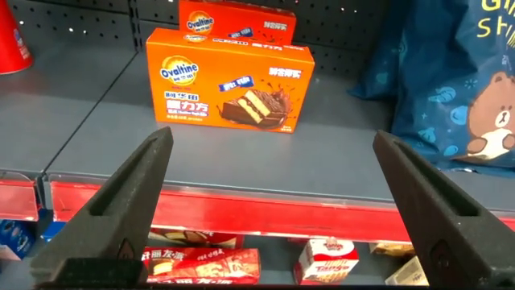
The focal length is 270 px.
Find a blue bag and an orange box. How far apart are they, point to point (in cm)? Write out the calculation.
Blue bag: pixel (455, 109), depth ≈ 28.9 cm
Orange box: pixel (229, 83), depth ≈ 29.2 cm
Offset in the image plane ≈ 25.0 cm
Depth offset = 29.2 - 28.9 = 0.3 cm
Distance = sqrt(offset in the image plane^2 + depth offset^2) = sqrt(25.0^2 + 0.3^2) = 25.0 cm
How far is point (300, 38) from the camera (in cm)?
45.5
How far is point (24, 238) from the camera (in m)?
0.57
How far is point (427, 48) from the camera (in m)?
0.32
